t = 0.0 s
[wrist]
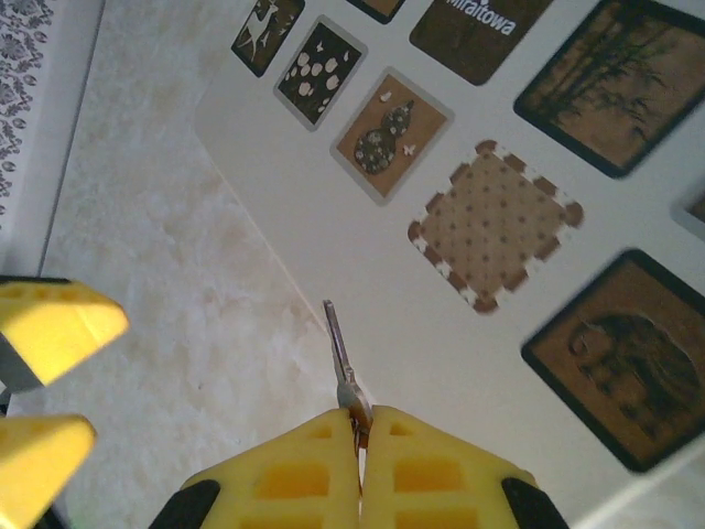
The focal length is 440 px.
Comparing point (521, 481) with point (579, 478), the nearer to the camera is point (521, 481).
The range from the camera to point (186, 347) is 34.8 cm.
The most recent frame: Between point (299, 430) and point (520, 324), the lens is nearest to point (299, 430).
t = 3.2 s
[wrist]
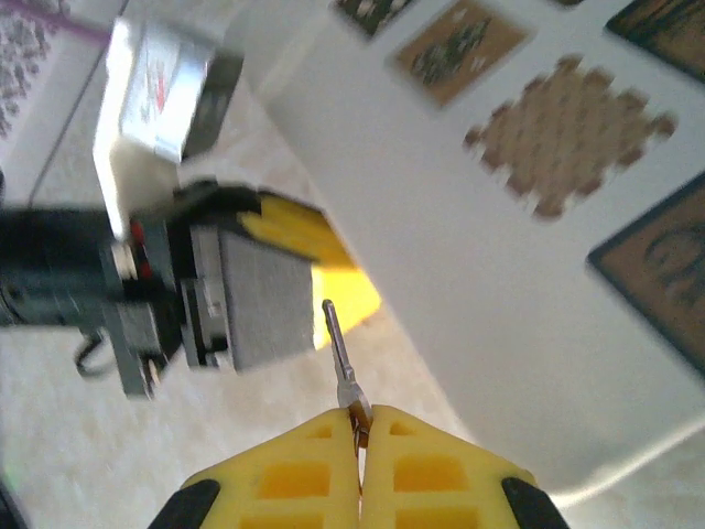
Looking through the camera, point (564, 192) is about 11.4 cm away.
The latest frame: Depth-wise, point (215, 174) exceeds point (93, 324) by 18.0 cm.
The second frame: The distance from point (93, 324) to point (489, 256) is 15.9 cm.
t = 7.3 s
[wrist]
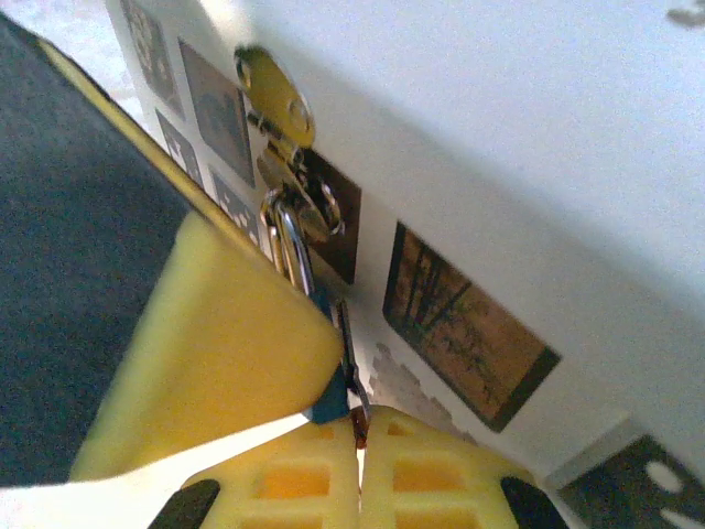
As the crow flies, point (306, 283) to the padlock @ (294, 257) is 0.5 cm.
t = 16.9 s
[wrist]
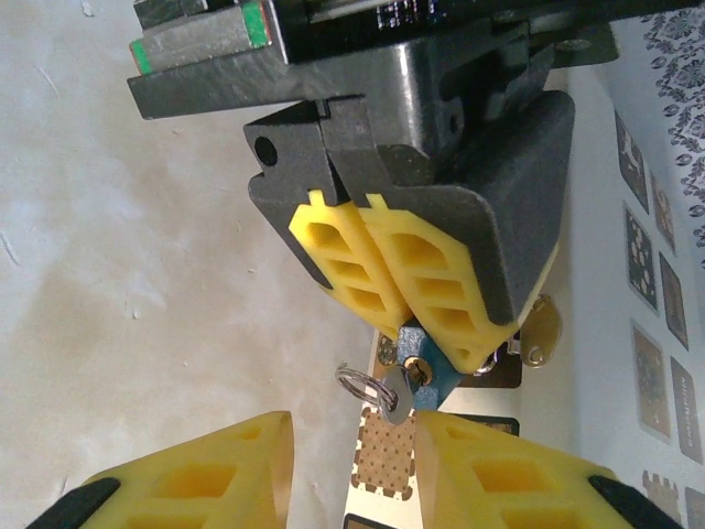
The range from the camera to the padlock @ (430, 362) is 11.1 cm.
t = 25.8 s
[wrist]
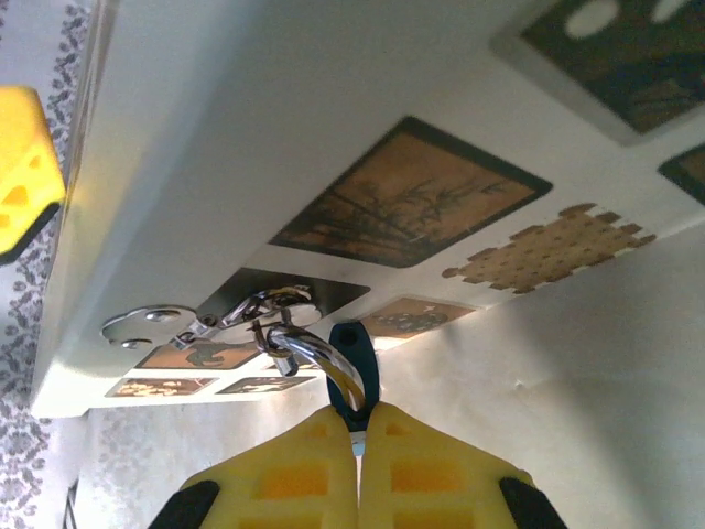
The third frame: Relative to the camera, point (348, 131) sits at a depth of 6.1 cm.
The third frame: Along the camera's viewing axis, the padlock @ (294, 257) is 7.9 cm out.
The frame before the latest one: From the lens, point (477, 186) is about 6.5 cm away.
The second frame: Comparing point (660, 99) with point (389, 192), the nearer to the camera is point (660, 99).
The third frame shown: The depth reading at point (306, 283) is 8.0 cm.
